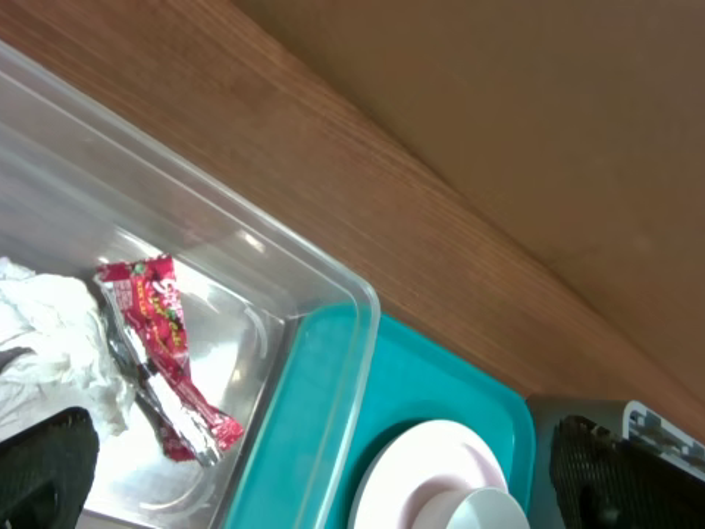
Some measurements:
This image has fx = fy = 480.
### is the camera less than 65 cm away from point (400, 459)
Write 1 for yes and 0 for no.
1

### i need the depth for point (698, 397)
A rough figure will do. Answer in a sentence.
The camera is separated from point (698, 397) by 78 cm.

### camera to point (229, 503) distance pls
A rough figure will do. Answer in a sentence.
Point (229, 503) is at a depth of 31 cm.

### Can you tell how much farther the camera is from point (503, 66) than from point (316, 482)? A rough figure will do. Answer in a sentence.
The extra depth of point (503, 66) over point (316, 482) is 14 cm.

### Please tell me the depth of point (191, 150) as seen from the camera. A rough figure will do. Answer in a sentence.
The depth of point (191, 150) is 36 cm.

